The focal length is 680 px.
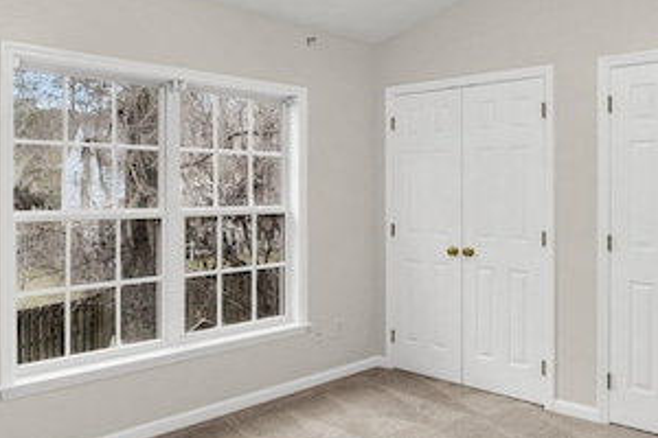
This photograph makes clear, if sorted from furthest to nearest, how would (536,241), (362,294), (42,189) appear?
(362,294) > (536,241) > (42,189)

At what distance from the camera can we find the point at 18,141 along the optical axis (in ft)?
11.0

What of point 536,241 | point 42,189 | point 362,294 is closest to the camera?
point 42,189

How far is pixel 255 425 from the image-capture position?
387 centimetres

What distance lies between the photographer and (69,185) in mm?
3534

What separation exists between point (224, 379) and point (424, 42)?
2.58 m

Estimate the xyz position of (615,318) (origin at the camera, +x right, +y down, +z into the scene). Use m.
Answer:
(1.61, 0.56, 3.76)

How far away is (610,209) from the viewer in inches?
147

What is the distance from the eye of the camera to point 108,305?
146 inches

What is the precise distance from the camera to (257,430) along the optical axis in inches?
150

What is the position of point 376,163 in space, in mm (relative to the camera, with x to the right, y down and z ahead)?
(353, -413, 4980)

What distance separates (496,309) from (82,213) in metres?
2.54

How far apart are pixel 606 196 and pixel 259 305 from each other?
7.31 ft

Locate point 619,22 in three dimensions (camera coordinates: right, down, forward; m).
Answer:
(1.62, -1.09, 3.68)

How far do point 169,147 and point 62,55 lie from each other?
0.75 metres

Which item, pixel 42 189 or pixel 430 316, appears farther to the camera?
pixel 430 316

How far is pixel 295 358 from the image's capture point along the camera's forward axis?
14.7ft

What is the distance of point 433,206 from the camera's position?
183 inches

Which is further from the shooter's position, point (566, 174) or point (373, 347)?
point (373, 347)

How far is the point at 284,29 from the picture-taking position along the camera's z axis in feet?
14.2

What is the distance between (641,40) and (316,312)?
2593 mm

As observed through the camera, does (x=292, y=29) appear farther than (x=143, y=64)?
Yes

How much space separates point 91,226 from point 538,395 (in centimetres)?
276
